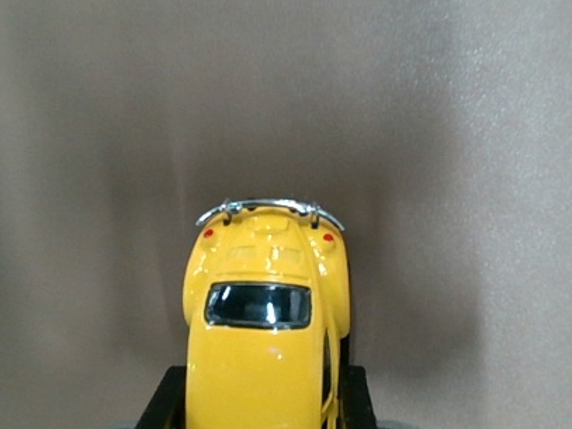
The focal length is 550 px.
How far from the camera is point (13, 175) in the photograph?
17.1 centimetres

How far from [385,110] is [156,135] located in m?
0.067

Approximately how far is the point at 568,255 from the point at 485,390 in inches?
1.82

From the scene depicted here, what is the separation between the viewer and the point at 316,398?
0.133 metres

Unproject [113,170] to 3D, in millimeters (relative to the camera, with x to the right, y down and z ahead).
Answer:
(-52, -13, 166)

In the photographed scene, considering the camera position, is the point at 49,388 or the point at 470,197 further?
the point at 49,388

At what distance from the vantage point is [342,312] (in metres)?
0.143

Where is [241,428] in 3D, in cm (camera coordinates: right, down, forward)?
(-1.1, 5.1, 13.3)

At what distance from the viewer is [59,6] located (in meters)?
0.159

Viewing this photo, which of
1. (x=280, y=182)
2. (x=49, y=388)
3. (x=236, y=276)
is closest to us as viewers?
(x=236, y=276)

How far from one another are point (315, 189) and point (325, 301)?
0.034 meters

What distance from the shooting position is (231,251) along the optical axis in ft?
0.456

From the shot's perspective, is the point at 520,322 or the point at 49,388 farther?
the point at 49,388

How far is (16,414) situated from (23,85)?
0.355 feet

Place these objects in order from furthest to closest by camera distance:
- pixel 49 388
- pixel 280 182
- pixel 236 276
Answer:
pixel 49 388, pixel 280 182, pixel 236 276

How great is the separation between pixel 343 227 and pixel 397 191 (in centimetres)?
1.8

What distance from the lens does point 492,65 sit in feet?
0.473

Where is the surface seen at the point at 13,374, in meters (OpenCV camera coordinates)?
(-0.090, 0.053, 0.183)

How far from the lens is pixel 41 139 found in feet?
0.548

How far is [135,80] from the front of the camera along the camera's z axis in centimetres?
16.0

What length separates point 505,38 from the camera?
14.2cm

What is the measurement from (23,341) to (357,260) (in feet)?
0.367
